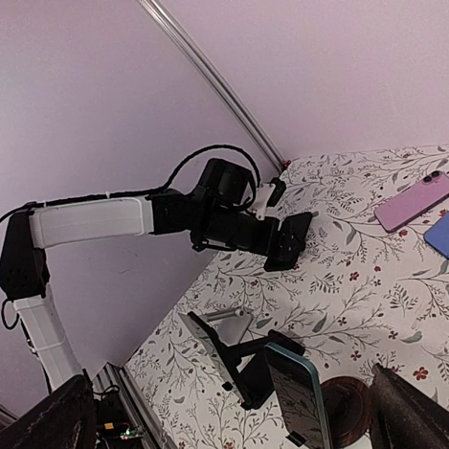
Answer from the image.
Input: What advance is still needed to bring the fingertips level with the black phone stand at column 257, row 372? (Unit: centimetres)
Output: about 25.7 cm
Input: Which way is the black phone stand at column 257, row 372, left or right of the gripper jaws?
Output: right
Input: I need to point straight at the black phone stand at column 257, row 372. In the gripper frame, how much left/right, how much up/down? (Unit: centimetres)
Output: 4.4 cm right; 30.2 cm down
